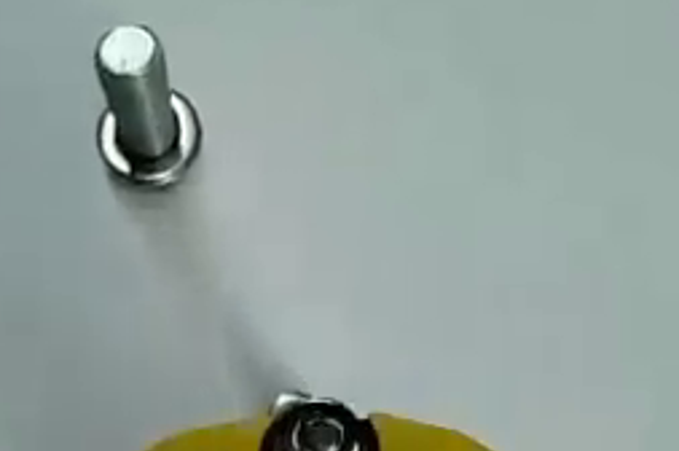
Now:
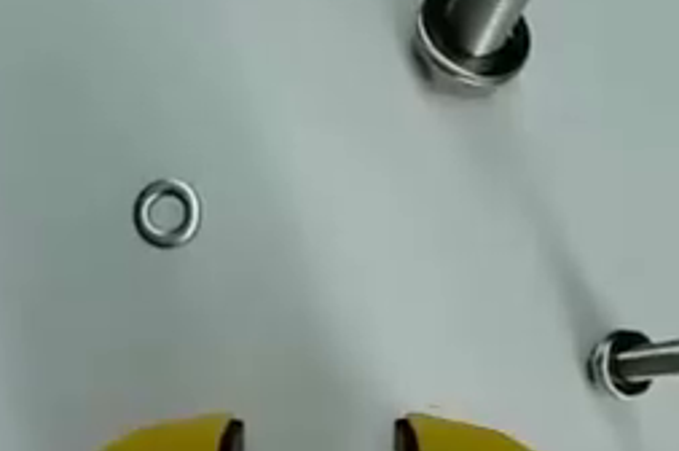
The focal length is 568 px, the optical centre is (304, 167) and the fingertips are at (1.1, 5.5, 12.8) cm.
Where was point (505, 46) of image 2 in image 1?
[171, 148]
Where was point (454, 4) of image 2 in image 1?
[114, 121]
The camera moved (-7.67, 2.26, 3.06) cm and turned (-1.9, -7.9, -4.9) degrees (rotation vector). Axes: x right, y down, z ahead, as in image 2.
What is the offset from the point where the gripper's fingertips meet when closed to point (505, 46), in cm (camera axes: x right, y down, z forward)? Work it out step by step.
In image 1: (171, 148)
Lens distortion: noticeable, but triangulation still works here
Without the rotation = (171, 148) rotated by (1.9, 7.9, 4.9) degrees = (254, 122)
Disparity in x = 254 − 505 = -251 px
Pixels from centre = 254 − 304 = -50 px
Depth = (focal length × move right − pixels from centre × move ahead) ÷ disparity = (568 × (-7.67) − (-50) × 3.06) ÷ (-251) = (-4356.56 − (-153)) ÷ (-251) = -4203.56 ÷ (-251) = 16.7 cm
Right of the camera ≈ 6.3 cm
Down from the camera ≈ -3.8 cm
From the fingertips = (right, down, depth) − fingertips = (6.3, -3.8, 16.7) − (1.1, 5.5, 12.8) = (5.2, -9.3, 3.9) cm
If I closed now, would that point be between the fingertips? no
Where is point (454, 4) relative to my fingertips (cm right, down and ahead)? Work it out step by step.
In image 1: (114, 121)
Lens distortion: small
Without the rotation = (114, 121) rotated by (1.9, 7.9, 4.9) degrees = (202, 92)
Disparity in x = 202 − 454 = -252 px
Pixels from centre = 202 − 304 = -102 px
Depth = (focal length × move right − pixels from centre × move ahead) ÷ disparity = (568 × (-7.67) − (-102) × 3.06) ÷ (-252) = (-4356.56 − (-312.12)) ÷ (-252) = -4044.44 ÷ (-252) = 16.0 cm
Right of the camera ≈ 4.5 cm
Down from the camera ≈ -4.9 cm
From the fingertips = (right, down, depth) − fingertips = (4.5, -4.9, 16.0) − (1.1, 5.5, 12.8) = (3.4, -10.4, 3.2) cm
If I closed now, would that point be between the fingertips? no
